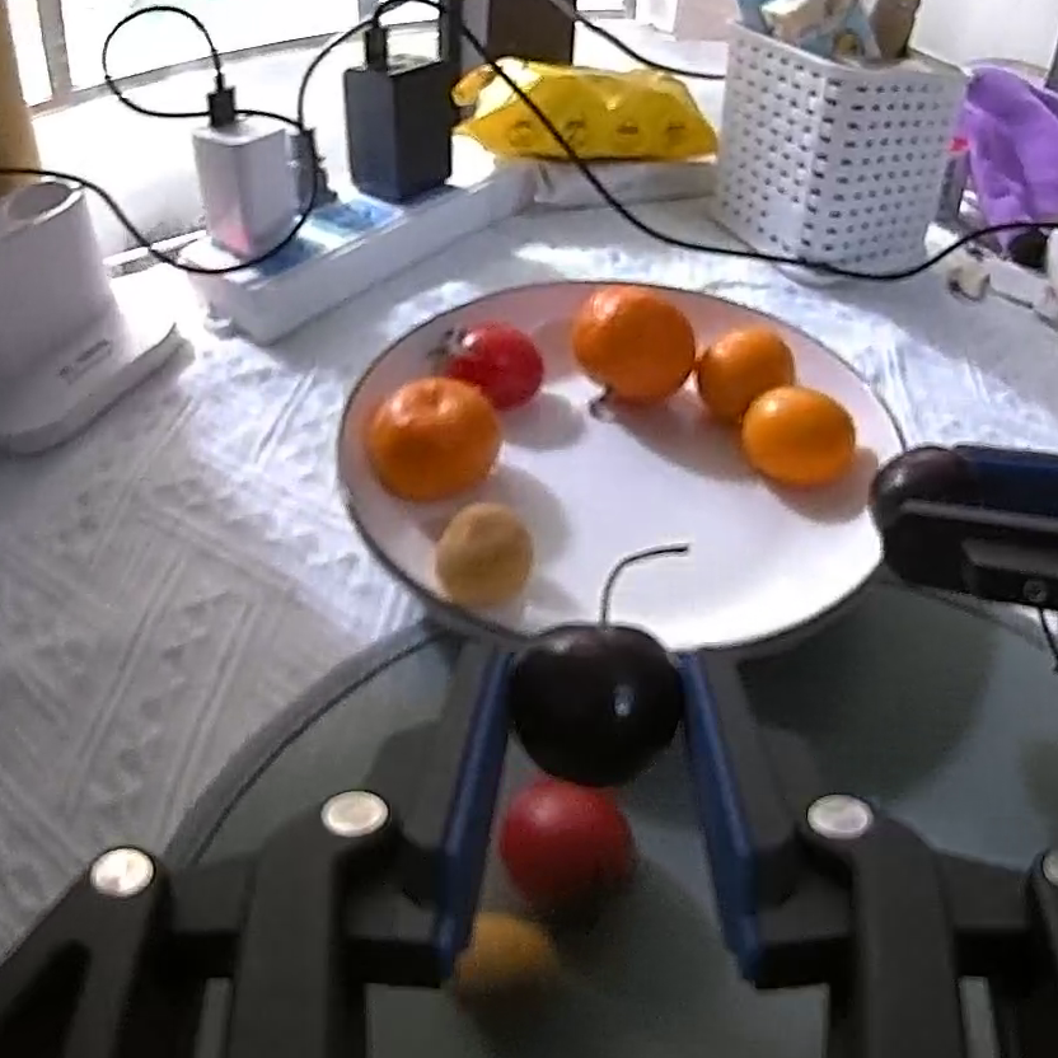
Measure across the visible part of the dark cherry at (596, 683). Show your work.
Real size: about 2.6 cm
Opposite edges: (596, 625), (596, 789)
Size in the image = 789 - 625 = 164 px
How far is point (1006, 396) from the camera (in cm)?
31.5
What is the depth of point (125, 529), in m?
0.230
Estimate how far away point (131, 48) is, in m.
1.387
